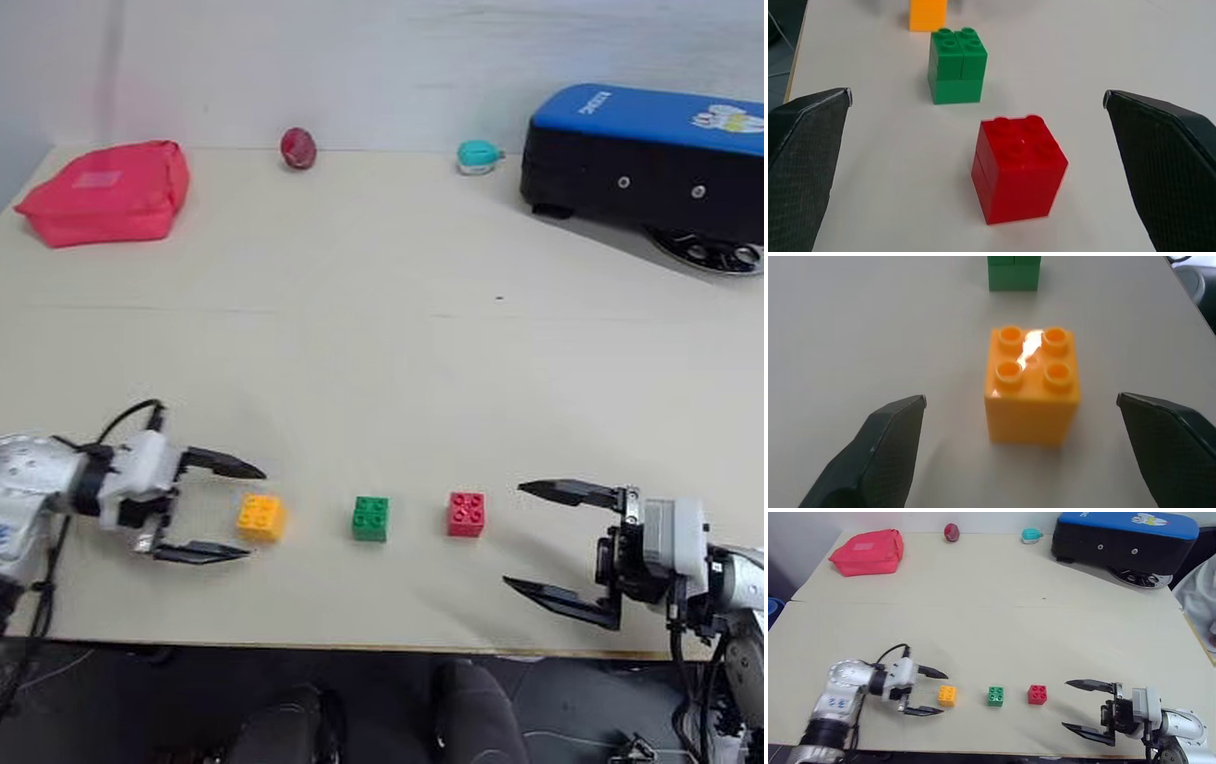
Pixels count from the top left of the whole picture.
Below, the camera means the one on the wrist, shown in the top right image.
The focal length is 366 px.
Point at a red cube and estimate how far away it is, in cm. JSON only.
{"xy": [1019, 168], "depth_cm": 14.3}
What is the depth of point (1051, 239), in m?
0.158
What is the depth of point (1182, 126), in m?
0.071
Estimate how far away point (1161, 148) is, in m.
0.075
